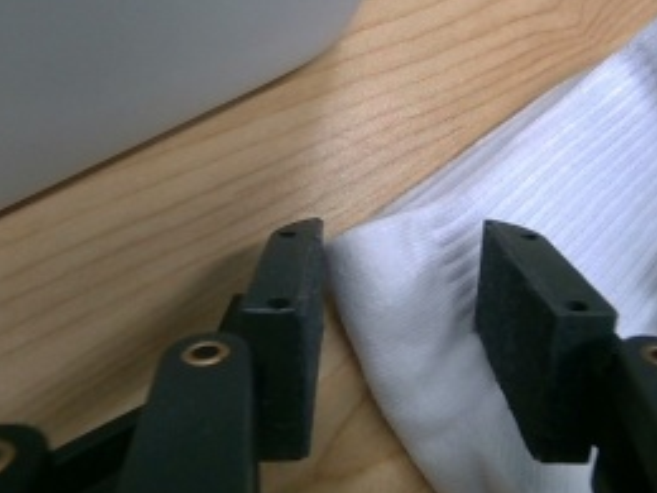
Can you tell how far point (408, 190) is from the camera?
17.1 cm

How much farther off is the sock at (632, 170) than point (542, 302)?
11.6 cm

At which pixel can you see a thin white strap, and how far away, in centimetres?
no thin white strap visible

